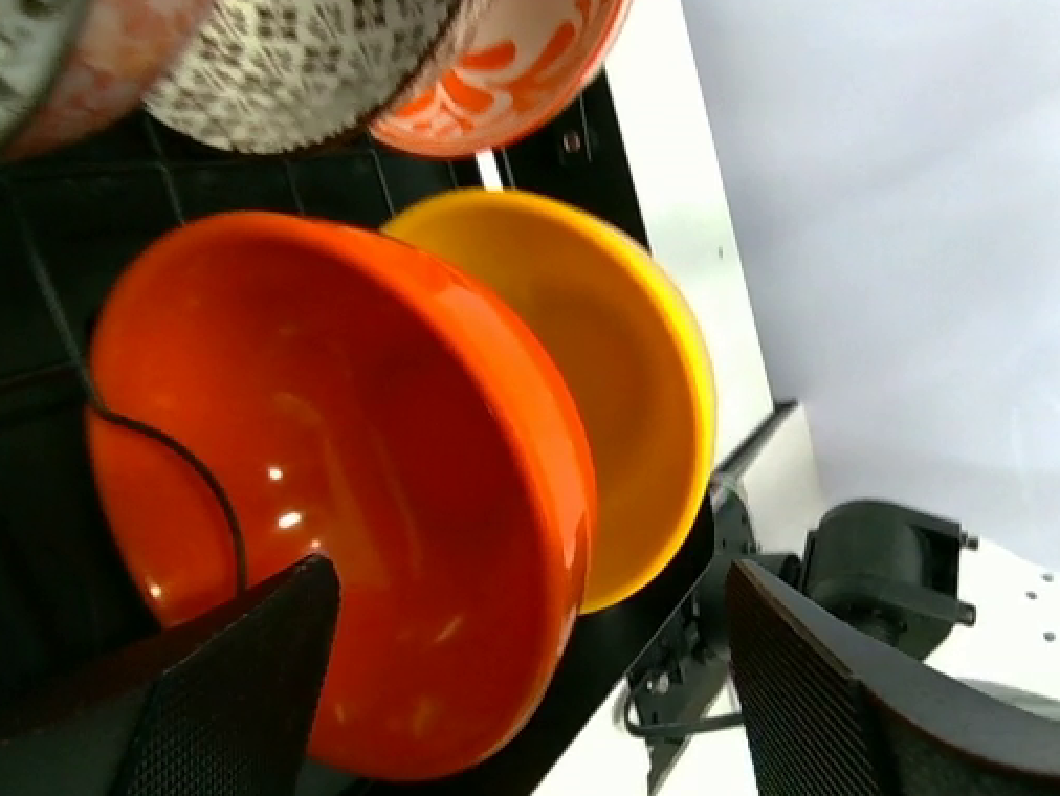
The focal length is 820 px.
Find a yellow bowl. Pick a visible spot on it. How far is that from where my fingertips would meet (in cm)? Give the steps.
Where the fingertips would meet: pixel (527, 574), depth ≈ 14.9 cm
Yellow bowl: pixel (612, 319), depth ≈ 20.1 cm
Ahead = object depth - fingertip depth = 20.1 - 14.9 = 5.2 cm
Right of the fingertips ≈ 1.9 cm
Down from the fingertips ≈ -5.6 cm
Distance = sqrt(ahead^2 + right^2 + down^2) = sqrt(5.2^2 + 1.9^2 + (-5.6)^2) = 7.9 cm
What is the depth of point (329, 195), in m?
0.26
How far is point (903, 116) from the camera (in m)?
0.60
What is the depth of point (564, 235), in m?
0.19
